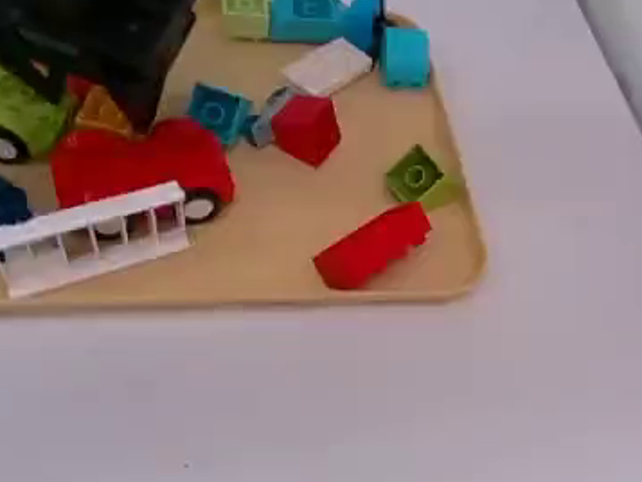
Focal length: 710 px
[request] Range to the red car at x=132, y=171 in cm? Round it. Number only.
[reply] 41
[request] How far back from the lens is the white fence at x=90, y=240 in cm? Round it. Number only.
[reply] 38
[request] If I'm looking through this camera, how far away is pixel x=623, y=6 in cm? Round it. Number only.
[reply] 61
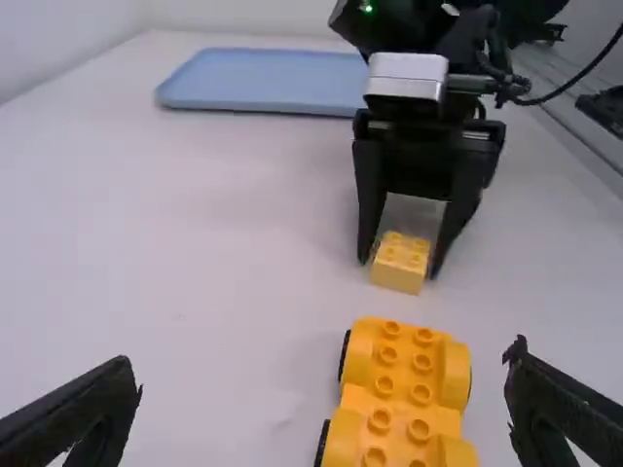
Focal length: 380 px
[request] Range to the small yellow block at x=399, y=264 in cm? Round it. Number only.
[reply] 23
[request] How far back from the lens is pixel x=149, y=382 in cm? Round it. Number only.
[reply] 19
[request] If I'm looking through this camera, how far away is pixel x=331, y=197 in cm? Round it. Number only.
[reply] 33
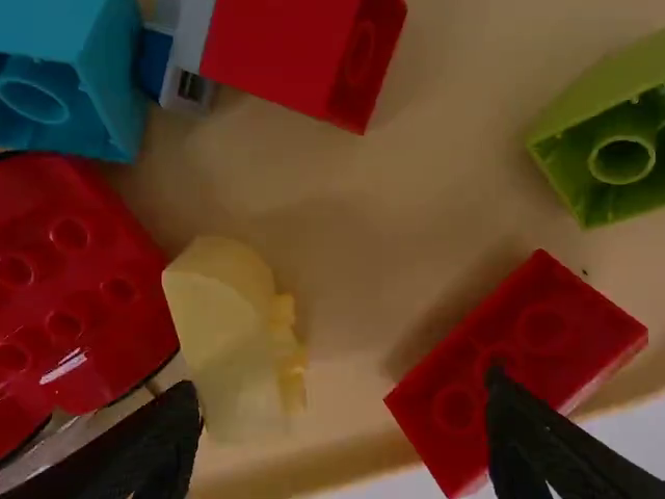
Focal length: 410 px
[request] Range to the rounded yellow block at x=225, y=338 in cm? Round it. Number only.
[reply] 9
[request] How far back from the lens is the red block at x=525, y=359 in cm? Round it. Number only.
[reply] 11
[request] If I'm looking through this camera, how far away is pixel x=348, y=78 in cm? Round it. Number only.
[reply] 8
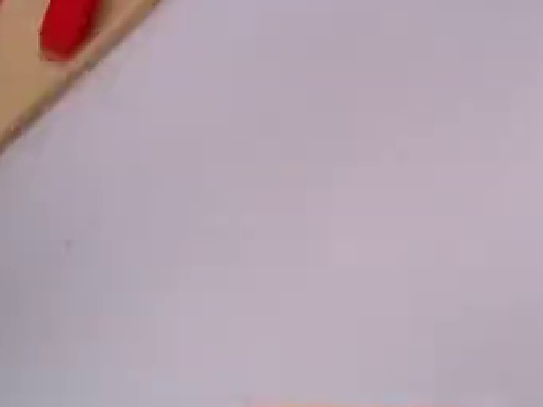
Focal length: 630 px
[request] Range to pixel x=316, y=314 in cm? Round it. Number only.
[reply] 32
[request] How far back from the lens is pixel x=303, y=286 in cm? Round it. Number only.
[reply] 33
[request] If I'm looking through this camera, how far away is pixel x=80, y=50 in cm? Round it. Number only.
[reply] 43
